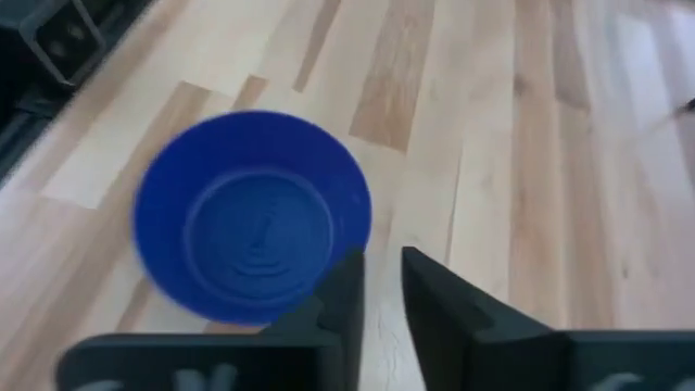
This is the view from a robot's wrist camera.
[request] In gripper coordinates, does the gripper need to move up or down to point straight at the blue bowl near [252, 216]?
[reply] down
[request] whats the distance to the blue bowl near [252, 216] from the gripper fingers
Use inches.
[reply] 5.3
